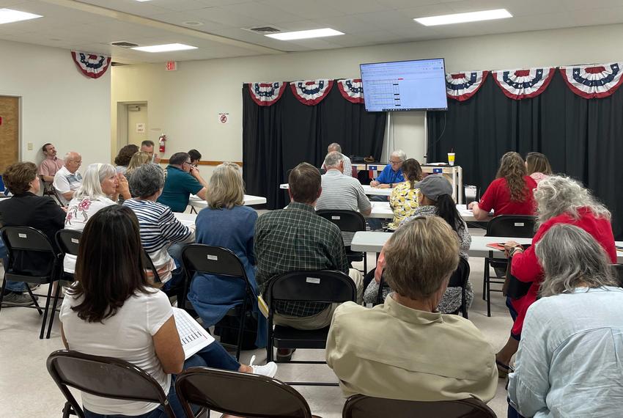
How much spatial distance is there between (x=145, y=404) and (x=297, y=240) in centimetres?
121

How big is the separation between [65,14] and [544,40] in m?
6.24

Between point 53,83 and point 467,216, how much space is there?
305 inches

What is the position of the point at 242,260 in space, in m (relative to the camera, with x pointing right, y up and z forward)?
(-0.40, -0.30, 3.51)

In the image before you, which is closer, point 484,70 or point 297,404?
point 297,404

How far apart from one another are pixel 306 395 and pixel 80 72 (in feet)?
29.1

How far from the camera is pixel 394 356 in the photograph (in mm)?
1602

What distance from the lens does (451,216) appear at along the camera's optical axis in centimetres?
346

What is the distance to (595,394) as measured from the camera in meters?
1.64

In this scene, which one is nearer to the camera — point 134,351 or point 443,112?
point 134,351

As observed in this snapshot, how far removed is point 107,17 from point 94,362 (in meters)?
6.63

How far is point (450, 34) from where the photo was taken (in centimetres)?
841

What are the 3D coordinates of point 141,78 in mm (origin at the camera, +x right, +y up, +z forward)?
(-3435, 2623, 12008)

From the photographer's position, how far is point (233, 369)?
91.8 inches

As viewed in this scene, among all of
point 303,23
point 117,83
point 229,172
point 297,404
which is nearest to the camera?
point 297,404

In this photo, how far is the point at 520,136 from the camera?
8.29 metres

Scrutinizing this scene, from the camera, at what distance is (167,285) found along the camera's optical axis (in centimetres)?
383

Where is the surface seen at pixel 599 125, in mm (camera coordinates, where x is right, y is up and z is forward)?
(3749, 1091, 7742)

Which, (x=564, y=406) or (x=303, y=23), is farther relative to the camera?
(x=303, y=23)

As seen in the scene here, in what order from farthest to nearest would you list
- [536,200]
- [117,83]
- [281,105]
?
1. [117,83]
2. [281,105]
3. [536,200]

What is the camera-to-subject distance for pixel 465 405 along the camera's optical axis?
60.9 inches

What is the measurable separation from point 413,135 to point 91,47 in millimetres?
5445

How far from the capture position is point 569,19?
735cm
